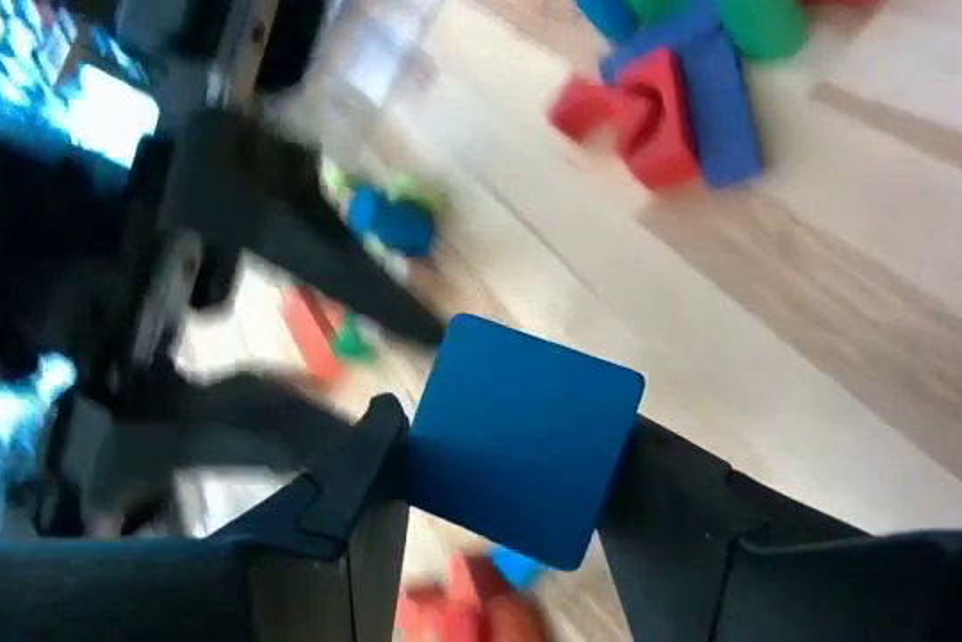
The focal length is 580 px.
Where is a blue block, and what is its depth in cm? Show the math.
Position in the image: (528, 403)
Opposite edges: (419, 404), (611, 475)
Size in pixels = sqrt((611 - 419)**2 + (475 - 404)**2) = 205 px
Real size ~ 2.9 cm
Distance = focal length * real size / size in pixels = 580 * 2.9 / 205 = 8.2 cm
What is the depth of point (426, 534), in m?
0.365
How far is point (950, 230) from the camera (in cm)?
21.9
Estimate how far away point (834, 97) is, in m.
0.256
